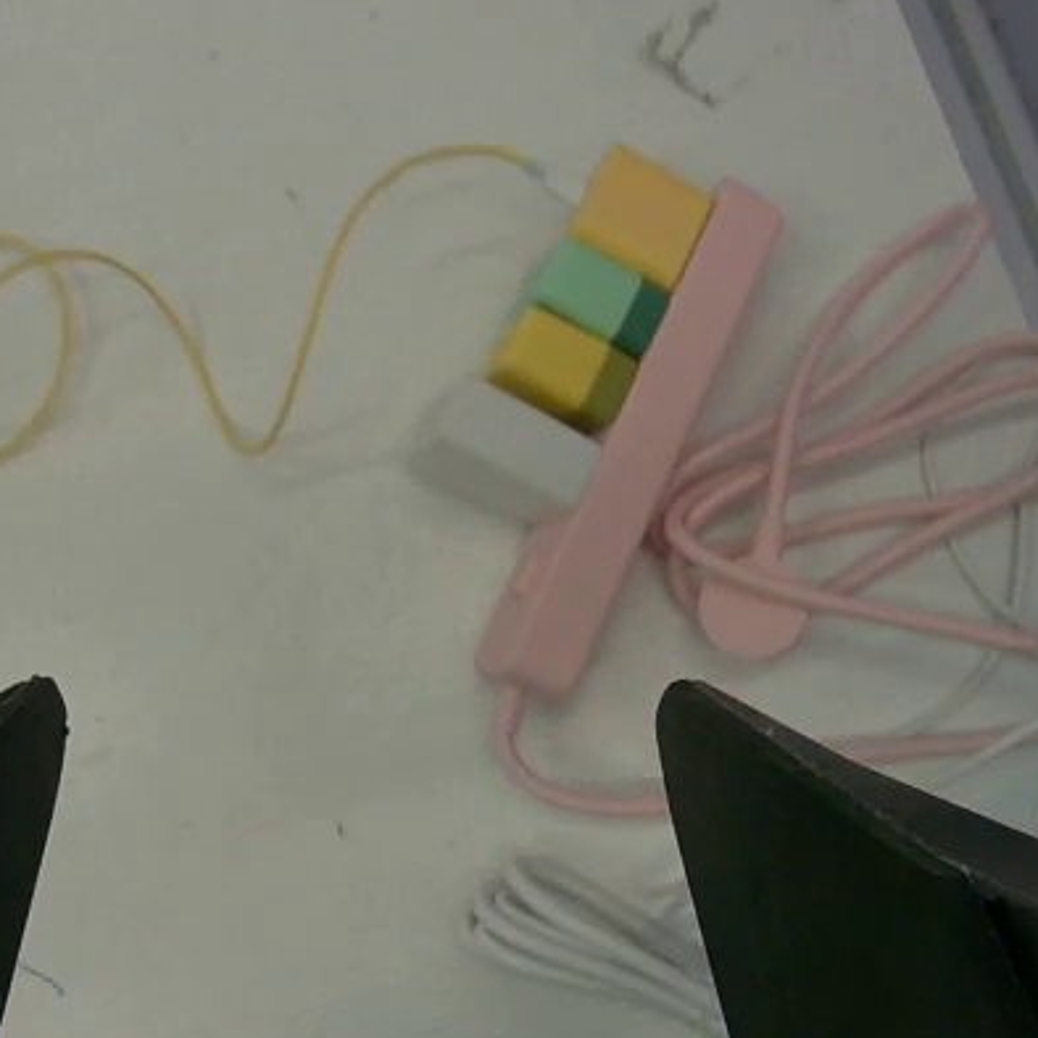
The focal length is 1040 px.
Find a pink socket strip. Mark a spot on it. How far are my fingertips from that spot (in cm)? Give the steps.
Where the fingertips would meet: pixel (359, 708), depth ≈ 14.9 cm
Pink socket strip: pixel (573, 567), depth ≈ 35.7 cm
Forward = object depth - fingertip depth = 35.7 - 14.9 = 20.8 cm
Right of the fingertips ≈ 7.2 cm
Down from the fingertips ≈ -2.3 cm
Straight-line distance = √(forward² + right² + down²) = √(20.8² + 7.2² + (-2.3)²) = 22.1 cm
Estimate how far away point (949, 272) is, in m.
0.399
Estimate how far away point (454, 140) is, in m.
0.442
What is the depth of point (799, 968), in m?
0.103
